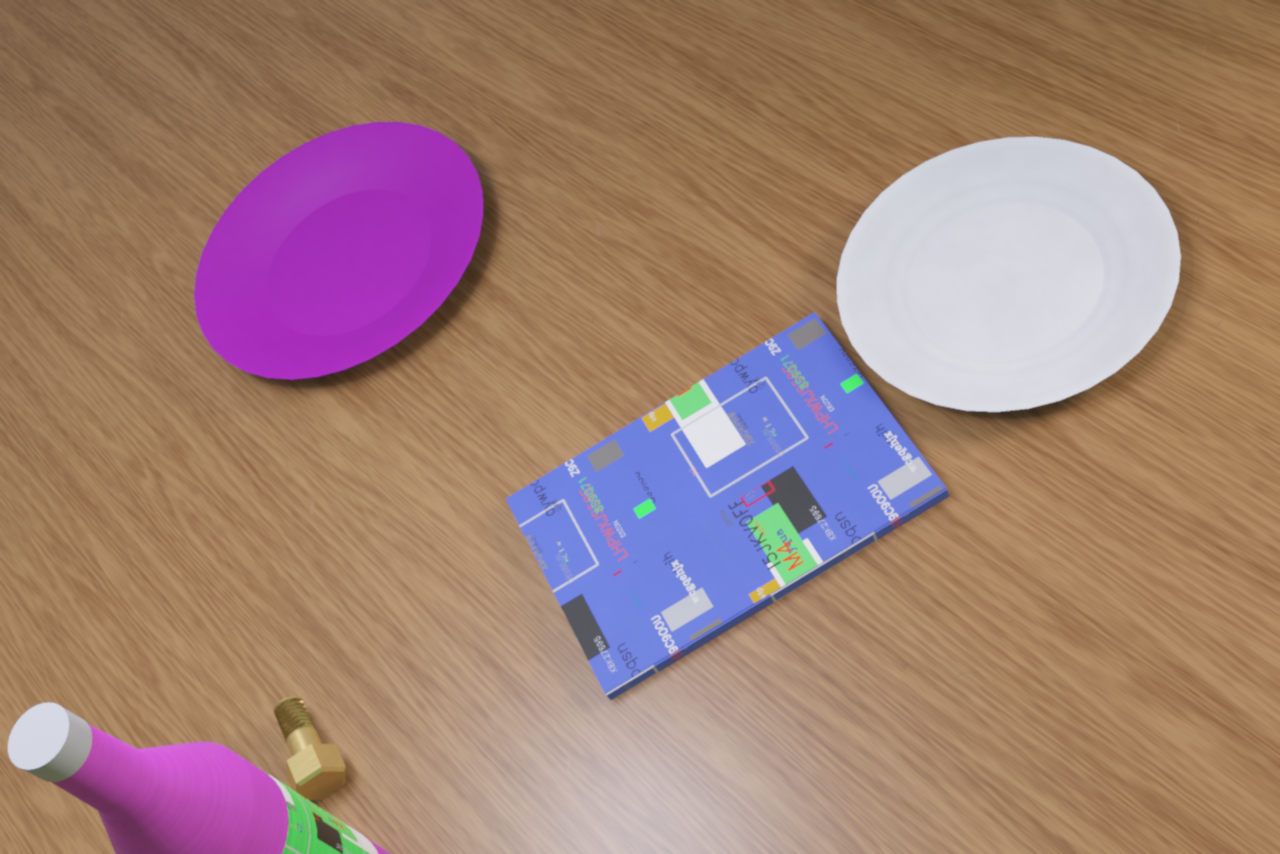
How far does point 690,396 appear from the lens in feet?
3.32

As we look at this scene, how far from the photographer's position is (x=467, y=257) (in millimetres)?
1117

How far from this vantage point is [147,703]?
3.386 ft

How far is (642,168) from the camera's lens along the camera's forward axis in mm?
1142

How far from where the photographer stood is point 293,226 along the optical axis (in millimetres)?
1220

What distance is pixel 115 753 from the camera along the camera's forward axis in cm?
69.1

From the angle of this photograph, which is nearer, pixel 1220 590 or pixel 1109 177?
pixel 1220 590

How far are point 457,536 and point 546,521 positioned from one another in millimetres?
68

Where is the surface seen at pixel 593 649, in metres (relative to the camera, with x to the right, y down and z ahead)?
(-0.028, 0.135, 0.937)

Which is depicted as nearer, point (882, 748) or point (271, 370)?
point (882, 748)

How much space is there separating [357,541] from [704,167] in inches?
14.40

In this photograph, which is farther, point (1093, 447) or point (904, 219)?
point (904, 219)

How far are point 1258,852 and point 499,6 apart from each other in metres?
0.87

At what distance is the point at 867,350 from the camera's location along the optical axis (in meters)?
0.98

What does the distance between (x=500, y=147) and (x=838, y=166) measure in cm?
27.5

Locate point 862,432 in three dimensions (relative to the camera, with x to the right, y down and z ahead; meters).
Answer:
(0.138, 0.003, 0.957)

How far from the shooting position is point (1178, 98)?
1025mm
